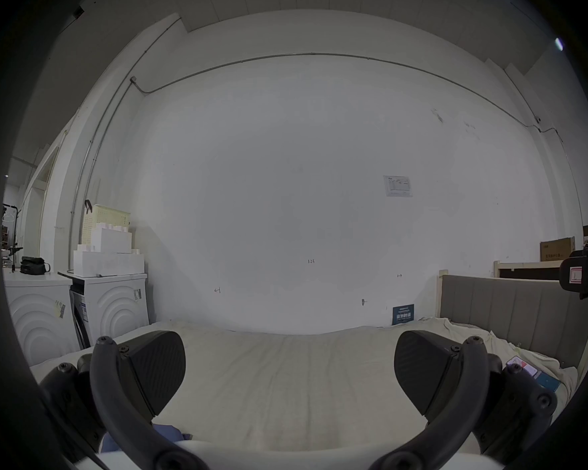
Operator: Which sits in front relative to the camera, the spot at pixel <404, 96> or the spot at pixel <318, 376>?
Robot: spot at pixel <318, 376>
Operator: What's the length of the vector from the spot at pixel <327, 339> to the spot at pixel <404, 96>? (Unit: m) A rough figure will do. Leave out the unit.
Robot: 2.2
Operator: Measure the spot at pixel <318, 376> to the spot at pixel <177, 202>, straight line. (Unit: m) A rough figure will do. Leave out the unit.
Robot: 1.5
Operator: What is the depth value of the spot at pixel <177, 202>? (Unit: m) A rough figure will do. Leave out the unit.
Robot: 1.3
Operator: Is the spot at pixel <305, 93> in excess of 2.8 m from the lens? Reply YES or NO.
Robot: NO
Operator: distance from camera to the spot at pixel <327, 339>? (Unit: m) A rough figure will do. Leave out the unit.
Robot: 1.0
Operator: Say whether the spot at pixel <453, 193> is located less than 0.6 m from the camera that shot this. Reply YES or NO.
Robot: NO
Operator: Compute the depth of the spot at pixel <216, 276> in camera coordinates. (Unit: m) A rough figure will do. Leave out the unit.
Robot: 1.2
